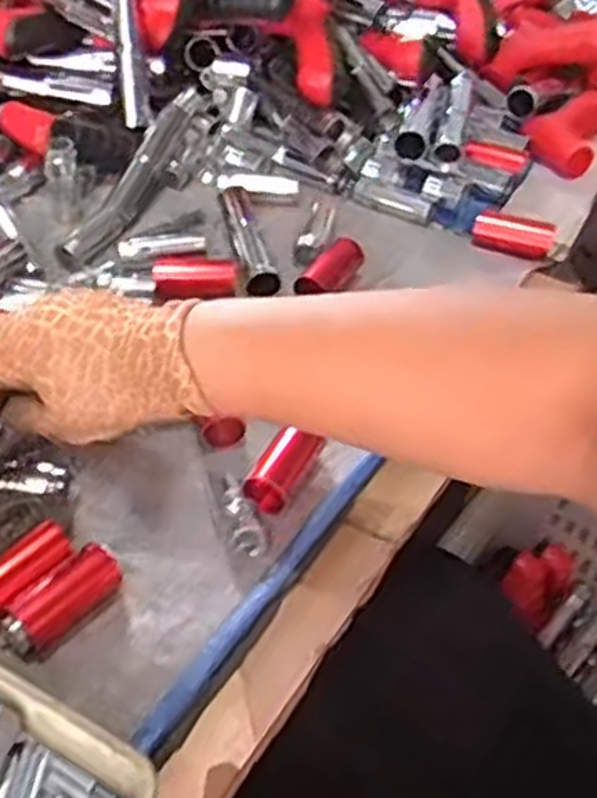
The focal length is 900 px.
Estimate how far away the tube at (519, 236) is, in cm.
73.7
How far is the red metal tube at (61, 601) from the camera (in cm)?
49.0
